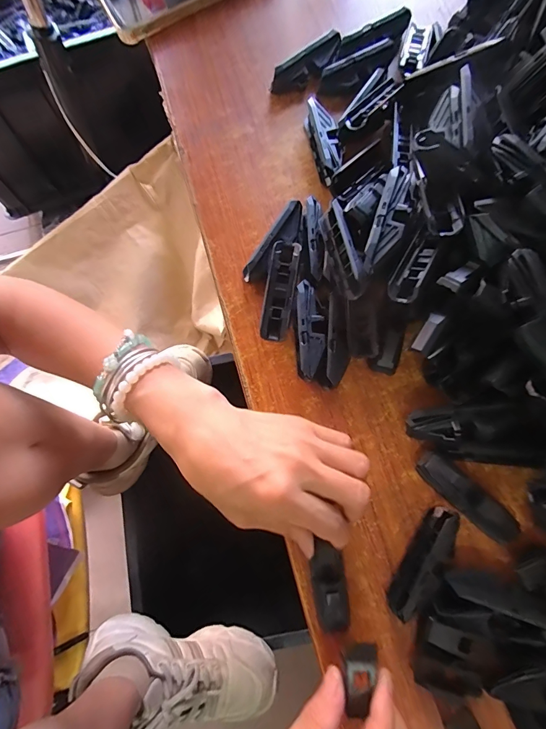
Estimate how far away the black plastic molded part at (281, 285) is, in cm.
27.7
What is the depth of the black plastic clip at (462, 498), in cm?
24.2
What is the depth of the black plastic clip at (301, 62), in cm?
32.5
